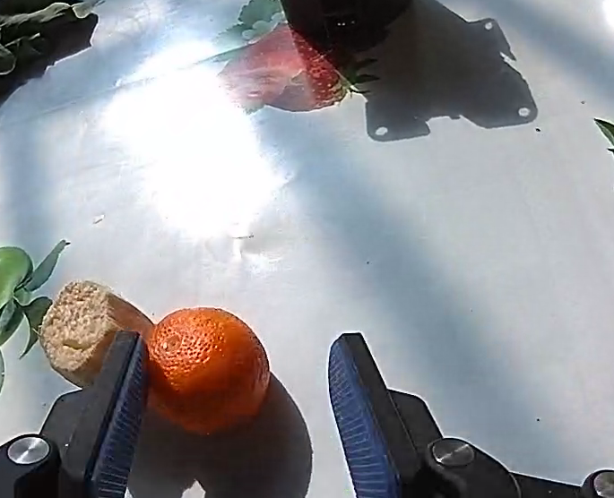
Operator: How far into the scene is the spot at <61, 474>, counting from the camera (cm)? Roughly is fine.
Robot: That's 7 centimetres.
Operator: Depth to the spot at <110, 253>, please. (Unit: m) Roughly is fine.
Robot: Roughly 0.18 metres from the viewpoint.
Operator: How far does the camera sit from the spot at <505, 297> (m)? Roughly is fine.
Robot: The spot at <505, 297> sits about 0.14 metres away.
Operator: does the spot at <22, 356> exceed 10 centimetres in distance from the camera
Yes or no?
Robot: Yes.
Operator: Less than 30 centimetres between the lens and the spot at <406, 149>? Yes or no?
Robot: Yes.
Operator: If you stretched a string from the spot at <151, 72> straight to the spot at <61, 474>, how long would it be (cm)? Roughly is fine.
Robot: It's about 20 centimetres.
